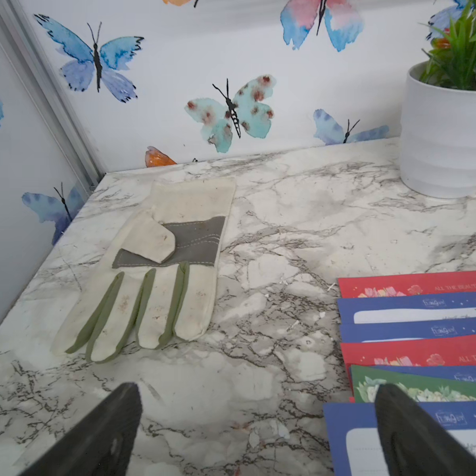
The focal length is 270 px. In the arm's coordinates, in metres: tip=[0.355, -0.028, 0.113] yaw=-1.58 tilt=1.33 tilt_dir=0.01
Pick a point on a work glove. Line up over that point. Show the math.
Work glove: pixel (148, 293)
Spot straight below the gripper: (268, 464)
Error right in the image ≈ -0.107 m
Error up in the image ≈ 0.123 m
Image right, in the arm's axes = (cos(yaw), sin(yaw)) = (cos(-1.58), sin(-1.58)) = (-0.009, -1.000)
Image up, in the arm's axes = (-sin(yaw), cos(yaw)) = (1.000, -0.009)
Move = error right × image right + error up × image up = -0.107 × (-0.009, -1.000) + 0.123 × (1.000, -0.009) = (0.124, 0.106) m
New position = tip + move = (0.355, -0.028) + (0.124, 0.106) = (0.479, 0.078) m
Length of the move = √(0.124² + 0.106²) = 0.163 m
Lined up before moving (within 0.02 m)? 0.163 ≥ 0.02, so no
